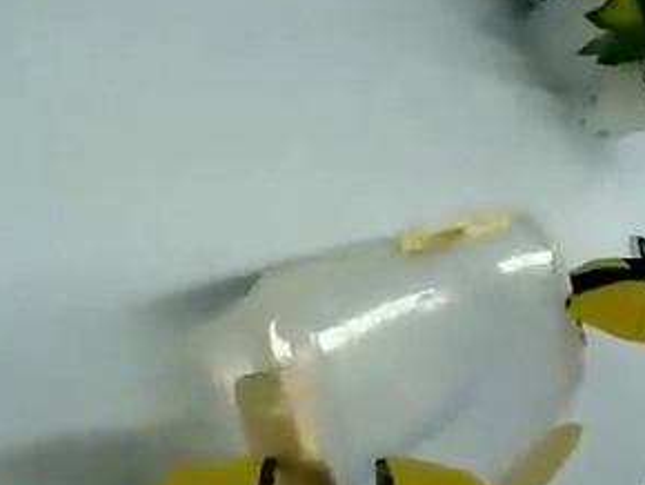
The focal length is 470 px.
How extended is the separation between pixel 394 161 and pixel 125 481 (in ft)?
0.739

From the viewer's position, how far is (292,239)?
22.3 centimetres

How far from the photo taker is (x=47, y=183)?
16.3 centimetres

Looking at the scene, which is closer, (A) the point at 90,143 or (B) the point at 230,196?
(A) the point at 90,143

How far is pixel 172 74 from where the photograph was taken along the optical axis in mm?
209

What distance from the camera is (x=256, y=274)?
20.7 cm

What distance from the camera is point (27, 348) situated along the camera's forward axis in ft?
0.469

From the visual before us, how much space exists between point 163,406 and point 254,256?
0.077m

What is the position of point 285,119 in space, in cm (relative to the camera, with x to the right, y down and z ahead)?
(-1.9, -6.5, 24.1)

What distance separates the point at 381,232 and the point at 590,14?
346 millimetres

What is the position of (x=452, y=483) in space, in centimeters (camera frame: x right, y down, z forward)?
(2.9, 5.3, 9.2)

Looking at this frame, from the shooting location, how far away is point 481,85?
1.248ft

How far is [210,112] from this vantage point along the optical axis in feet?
0.708

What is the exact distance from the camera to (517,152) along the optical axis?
1.256 ft

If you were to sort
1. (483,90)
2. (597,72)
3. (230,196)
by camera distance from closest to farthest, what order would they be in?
(230,196)
(483,90)
(597,72)

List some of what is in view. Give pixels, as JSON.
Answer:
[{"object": "yellow latch", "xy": [283, 441]}, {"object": "clear container", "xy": [401, 363]}]

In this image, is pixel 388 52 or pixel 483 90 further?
pixel 483 90

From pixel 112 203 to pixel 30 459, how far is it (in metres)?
0.106
